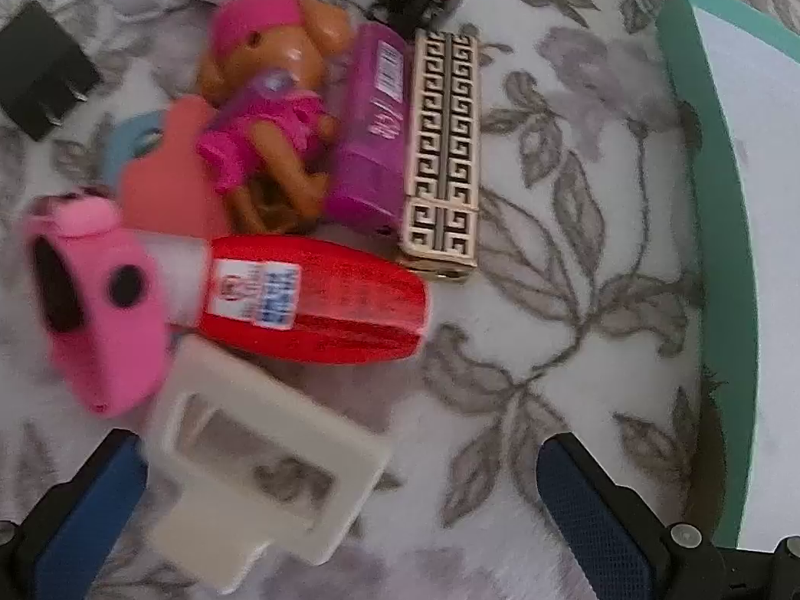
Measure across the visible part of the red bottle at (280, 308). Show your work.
Actual span ≈ 2.7 cm
Edges: (277, 357), (287, 236)
Span in pixels = √((287 − 277)² + (357 − 236)²) = 121 px
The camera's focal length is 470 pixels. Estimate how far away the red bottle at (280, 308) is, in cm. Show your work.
Distance = focal length × actual span ÷ span in pixels = 470 × 2.7 ÷ 121 = 10.5 cm
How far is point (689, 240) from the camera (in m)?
0.125
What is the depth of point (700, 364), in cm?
11.5
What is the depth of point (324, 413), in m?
0.094
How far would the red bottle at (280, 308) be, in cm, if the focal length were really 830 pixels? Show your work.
Distance = focal length × actual span ÷ span in pixels = 830 × 2.7 ÷ 121 = 18.5 cm
